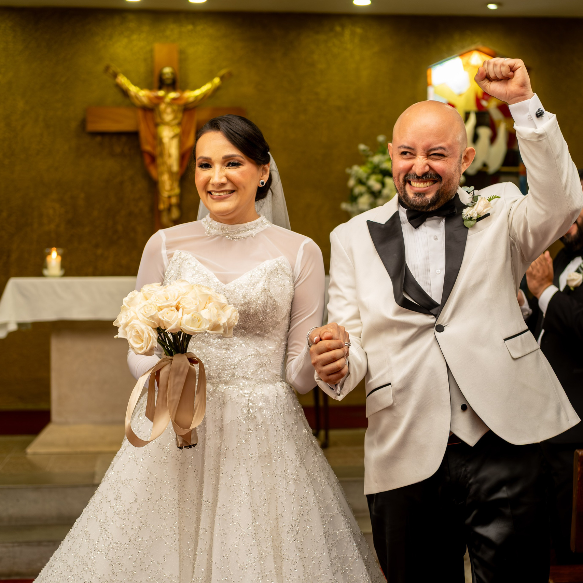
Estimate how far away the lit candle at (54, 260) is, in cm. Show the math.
Endpoints: (53, 247), (53, 276)
Physical span ≈ 17.6 cm
Span in pixels = 276 - 247 = 29 px
Focal length ≈ 1290 px
Depth = focal length · physical span / span in pixels = 1290 · 17.6 / 29 = 782.9 cm
